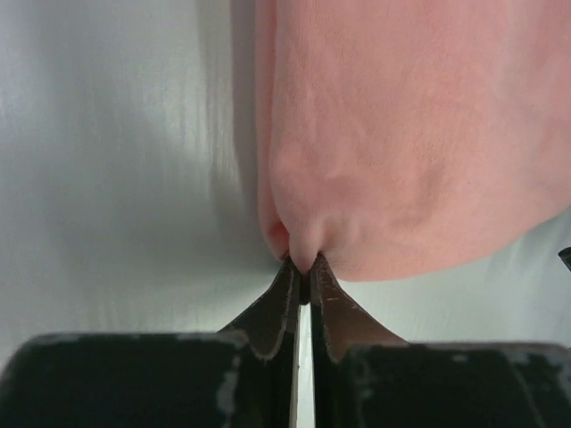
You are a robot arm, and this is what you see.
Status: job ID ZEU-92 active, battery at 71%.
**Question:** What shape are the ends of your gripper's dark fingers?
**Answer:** Tapered to narrow tips

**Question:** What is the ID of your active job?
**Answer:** The active job ID is ZEU-92.

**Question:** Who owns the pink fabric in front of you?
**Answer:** I can't tell from the photo who owns the pink fabric.

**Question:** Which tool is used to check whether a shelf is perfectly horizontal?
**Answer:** A spirit level

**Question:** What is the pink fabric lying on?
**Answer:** A pale, smooth surface

**Question:** is the camera less than 9.8cm away from the cloth at (426, 134)
**Answer:** no

**Question:** distance camera the surface at (242, 28)
**Answer:** Approximately 10.7cm.

